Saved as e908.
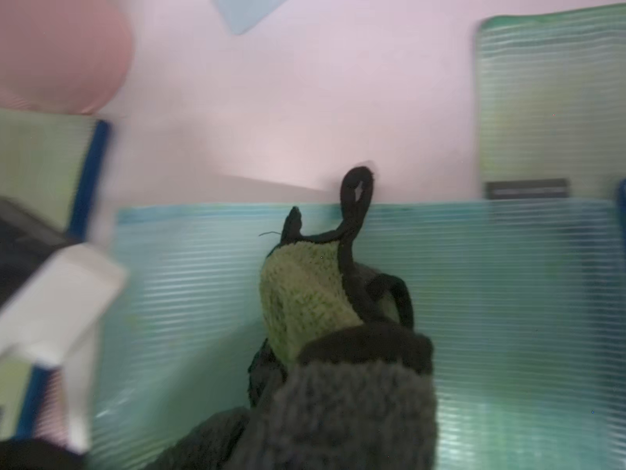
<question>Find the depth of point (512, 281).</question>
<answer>13.3 centimetres</answer>
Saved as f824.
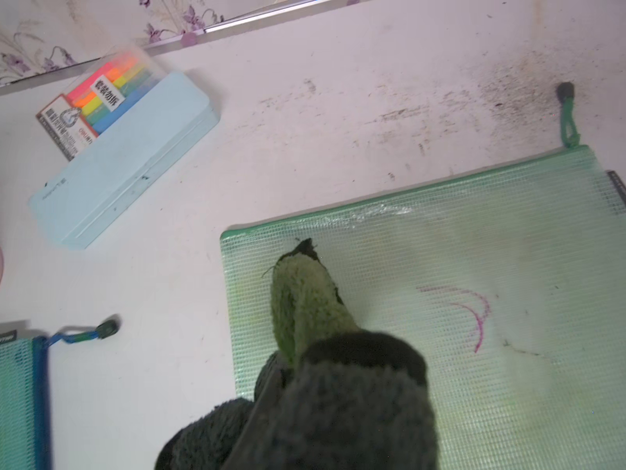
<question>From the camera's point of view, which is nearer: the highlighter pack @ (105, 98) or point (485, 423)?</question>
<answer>Point (485, 423)</answer>
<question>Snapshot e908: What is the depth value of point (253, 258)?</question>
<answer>15.4 centimetres</answer>
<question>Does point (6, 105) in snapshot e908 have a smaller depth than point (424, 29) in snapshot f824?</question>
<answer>Yes</answer>
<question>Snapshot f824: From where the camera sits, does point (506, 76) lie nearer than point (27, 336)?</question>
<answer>No</answer>
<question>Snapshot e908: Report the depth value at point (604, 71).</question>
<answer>13.8 centimetres</answer>
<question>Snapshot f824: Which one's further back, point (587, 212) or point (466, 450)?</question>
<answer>Point (587, 212)</answer>
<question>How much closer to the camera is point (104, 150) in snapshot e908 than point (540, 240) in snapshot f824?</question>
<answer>5.1 centimetres</answer>
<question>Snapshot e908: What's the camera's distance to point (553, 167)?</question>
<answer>13.6 centimetres</answer>
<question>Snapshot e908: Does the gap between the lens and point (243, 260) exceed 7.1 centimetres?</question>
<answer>Yes</answer>
